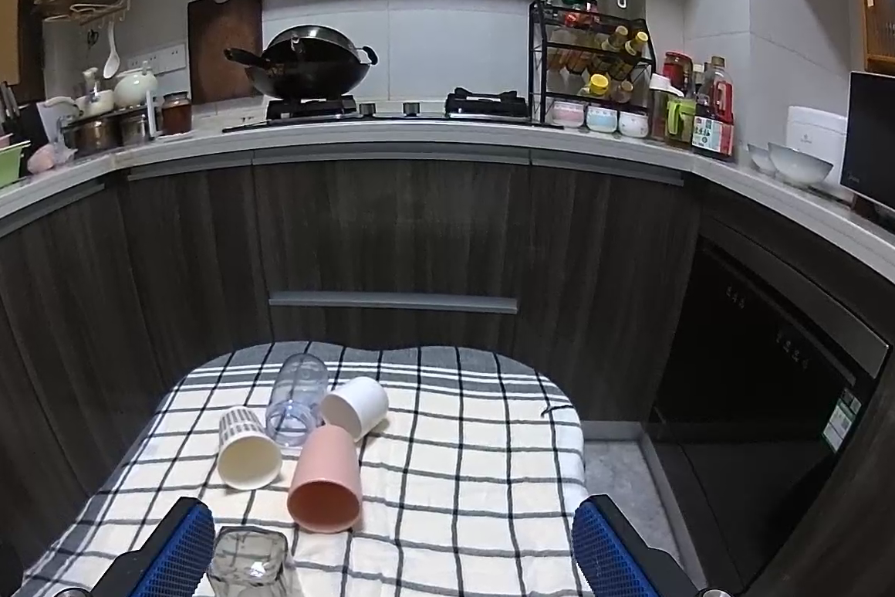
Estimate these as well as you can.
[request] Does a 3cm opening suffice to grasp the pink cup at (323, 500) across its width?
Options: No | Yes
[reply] No
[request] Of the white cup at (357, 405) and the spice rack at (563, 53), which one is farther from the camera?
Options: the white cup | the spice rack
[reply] the spice rack
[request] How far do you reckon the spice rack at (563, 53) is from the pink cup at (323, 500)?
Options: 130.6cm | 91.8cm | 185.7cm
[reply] 130.6cm
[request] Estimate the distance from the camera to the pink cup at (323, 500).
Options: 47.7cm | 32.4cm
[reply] 47.7cm
